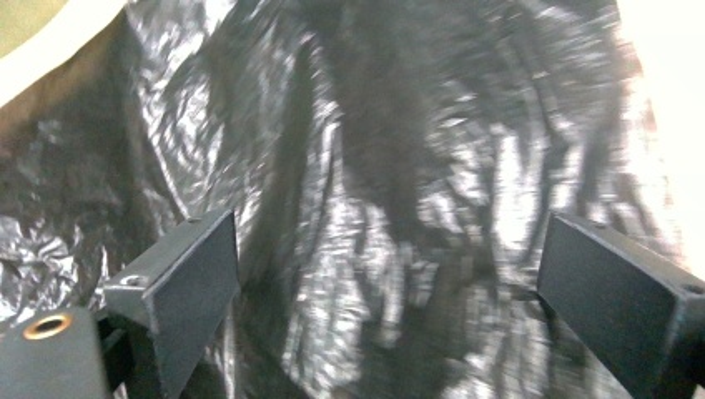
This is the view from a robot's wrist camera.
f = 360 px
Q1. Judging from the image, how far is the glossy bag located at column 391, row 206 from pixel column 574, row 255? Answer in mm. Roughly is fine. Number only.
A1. 60

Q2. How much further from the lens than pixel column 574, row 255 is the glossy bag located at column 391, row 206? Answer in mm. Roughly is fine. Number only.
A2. 48

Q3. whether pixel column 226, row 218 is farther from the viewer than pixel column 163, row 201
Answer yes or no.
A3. No.

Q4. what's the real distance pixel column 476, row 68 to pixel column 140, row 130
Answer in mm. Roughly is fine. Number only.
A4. 137

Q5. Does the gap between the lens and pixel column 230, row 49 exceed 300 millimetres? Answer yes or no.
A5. No.

